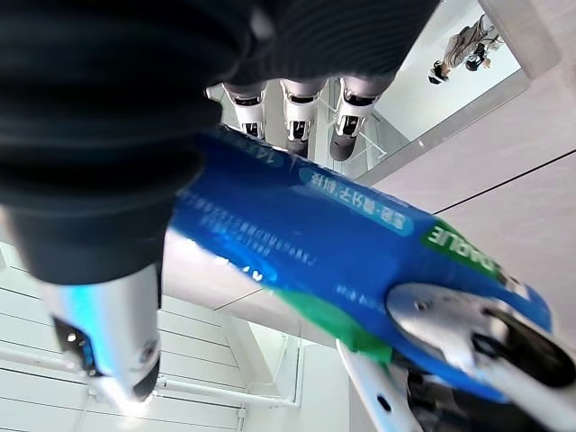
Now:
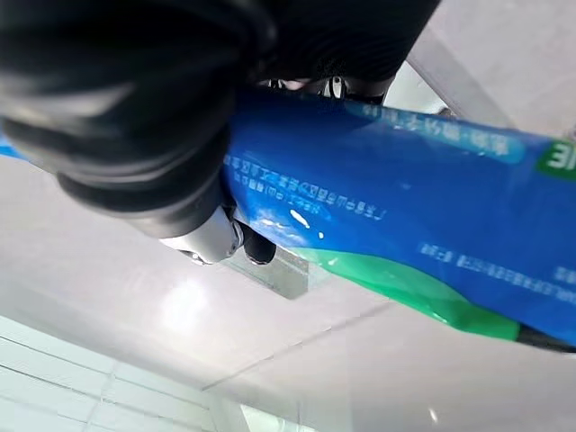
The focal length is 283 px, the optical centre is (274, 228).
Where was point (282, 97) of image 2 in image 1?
moved
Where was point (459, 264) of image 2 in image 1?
moved
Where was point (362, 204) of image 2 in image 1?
moved
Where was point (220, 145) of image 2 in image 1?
on the gripper
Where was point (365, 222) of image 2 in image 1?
moved
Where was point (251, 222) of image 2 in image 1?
moved
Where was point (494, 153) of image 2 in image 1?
moved
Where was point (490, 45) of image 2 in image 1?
out of view
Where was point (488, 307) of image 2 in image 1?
moved
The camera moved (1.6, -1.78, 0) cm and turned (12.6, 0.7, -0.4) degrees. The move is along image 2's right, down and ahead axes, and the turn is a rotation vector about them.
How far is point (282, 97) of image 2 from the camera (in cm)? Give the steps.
In image 1: it moved, so can't triangulate
Estimated depth ≈ 9.4 cm
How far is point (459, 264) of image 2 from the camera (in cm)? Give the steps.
In image 1: it moved, so can't triangulate
Estimated depth ≈ 7.3 cm
